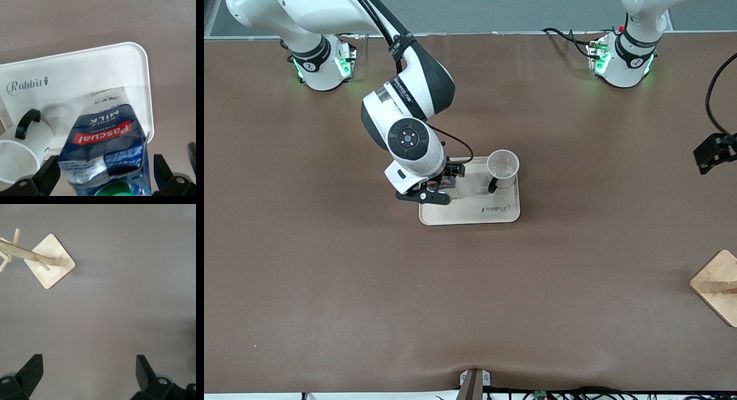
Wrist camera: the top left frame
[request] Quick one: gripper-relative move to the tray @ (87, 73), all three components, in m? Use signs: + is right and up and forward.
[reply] -0.042, +0.091, +0.141
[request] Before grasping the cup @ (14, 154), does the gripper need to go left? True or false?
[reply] True.
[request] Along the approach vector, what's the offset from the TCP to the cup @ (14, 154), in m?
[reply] 0.138
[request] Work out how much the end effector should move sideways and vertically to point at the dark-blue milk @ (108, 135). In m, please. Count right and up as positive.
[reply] +0.003, +0.029
